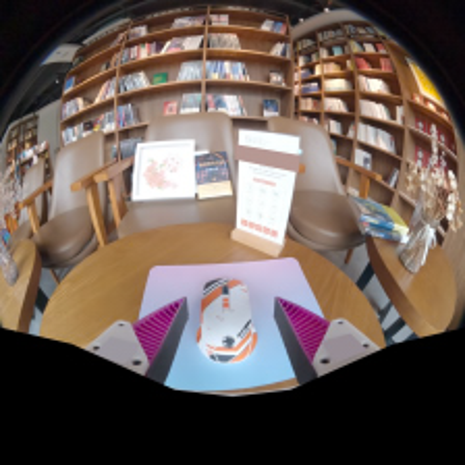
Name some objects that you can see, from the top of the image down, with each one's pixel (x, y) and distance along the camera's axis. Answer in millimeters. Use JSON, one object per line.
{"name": "dark blue book", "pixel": [270, 106], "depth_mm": 1530}
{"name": "brown leather chair", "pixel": [208, 129], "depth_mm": 794}
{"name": "menu sign with wooden base", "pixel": [268, 162], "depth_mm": 271}
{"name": "white framed picture", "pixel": [162, 169], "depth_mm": 744}
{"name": "colorful magazine", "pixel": [212, 179], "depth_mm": 771}
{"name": "brown leather chair", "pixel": [322, 216], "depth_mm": 674}
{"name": "gradient mouse pad", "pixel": [268, 279], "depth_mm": 282}
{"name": "white orange computer mouse", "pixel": [227, 333], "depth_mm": 170}

